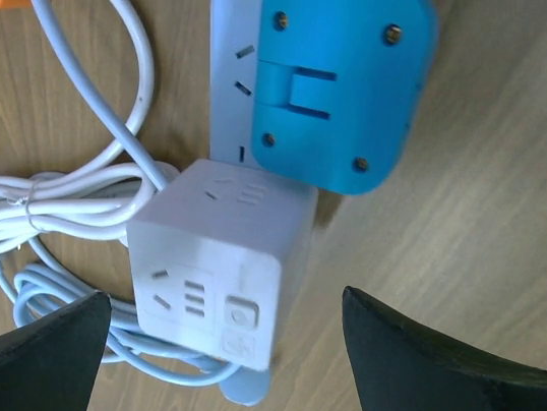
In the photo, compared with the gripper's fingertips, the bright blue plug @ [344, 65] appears higher.
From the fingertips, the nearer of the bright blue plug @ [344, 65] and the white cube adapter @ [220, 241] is the white cube adapter.
